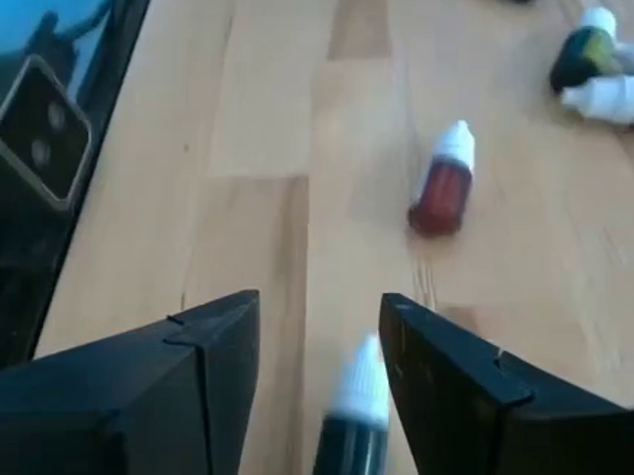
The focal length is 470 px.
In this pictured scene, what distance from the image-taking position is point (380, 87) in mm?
214

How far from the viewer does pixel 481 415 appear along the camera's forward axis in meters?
0.065

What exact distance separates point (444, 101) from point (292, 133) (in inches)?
2.64

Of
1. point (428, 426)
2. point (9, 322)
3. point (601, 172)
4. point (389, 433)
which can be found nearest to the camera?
point (428, 426)

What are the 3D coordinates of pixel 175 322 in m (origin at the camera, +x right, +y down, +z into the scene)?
(-0.025, 0.015, 0.081)

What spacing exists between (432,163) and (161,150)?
113 mm

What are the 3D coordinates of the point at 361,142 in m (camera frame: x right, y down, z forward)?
(0.018, -0.040, 0.197)

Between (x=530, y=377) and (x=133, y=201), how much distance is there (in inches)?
6.35

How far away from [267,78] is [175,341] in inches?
7.02

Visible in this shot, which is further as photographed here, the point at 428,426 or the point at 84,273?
the point at 84,273

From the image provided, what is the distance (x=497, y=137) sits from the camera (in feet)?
0.639

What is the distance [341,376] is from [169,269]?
7.3 cm

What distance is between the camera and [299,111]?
0.209 m

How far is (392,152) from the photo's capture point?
193 millimetres

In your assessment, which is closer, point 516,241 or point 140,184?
point 516,241

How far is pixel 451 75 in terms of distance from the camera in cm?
21.6

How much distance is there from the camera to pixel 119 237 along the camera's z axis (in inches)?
7.00

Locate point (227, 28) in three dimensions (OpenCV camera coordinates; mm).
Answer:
(-48, -111, 244)

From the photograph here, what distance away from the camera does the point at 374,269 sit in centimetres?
16.6

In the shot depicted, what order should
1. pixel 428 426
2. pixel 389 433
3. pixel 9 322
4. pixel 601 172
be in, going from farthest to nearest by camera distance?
1. pixel 601 172
2. pixel 9 322
3. pixel 389 433
4. pixel 428 426

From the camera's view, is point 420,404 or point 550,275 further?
point 550,275

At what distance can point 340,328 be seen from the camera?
0.155 m

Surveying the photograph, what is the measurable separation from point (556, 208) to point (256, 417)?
128 millimetres
